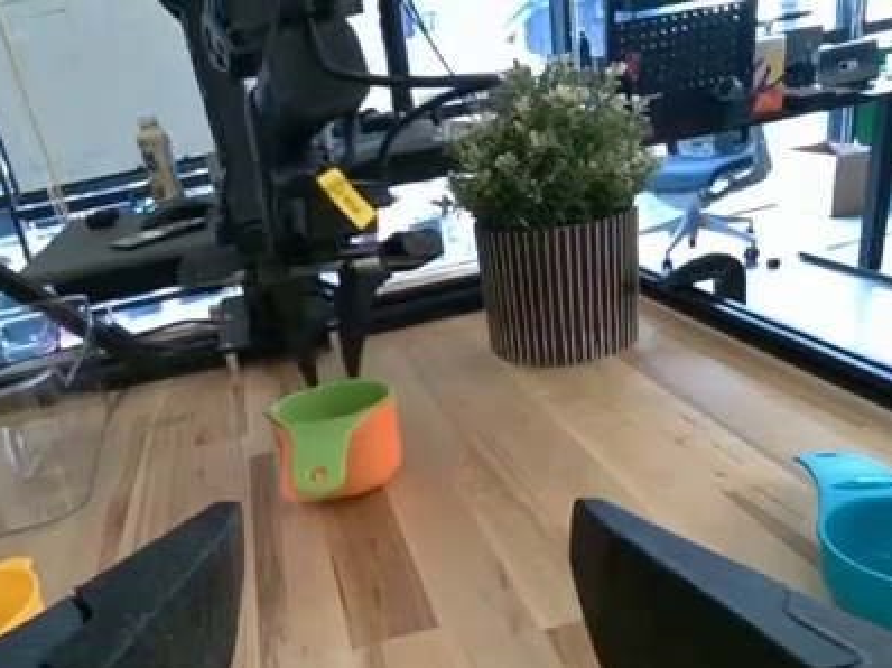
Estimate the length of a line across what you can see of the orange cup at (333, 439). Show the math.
Physical size ≈ 7.4 cm
Opposite edges: (282, 448), (397, 430)
Size in the image = √((397 − 282)² + (448 − 430)²) = 116 px
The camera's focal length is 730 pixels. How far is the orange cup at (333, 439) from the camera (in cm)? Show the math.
Distance = focal length × physical size / size in the image = 730 × 7.4 / 116 = 46.6 cm
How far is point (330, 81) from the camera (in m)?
0.420
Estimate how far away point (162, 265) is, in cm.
110.3
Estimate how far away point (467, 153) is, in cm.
56.1
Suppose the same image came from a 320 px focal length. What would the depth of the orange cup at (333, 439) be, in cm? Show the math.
Distance = focal length × physical size / size in the image = 320 × 7.4 / 116 = 20.4 cm
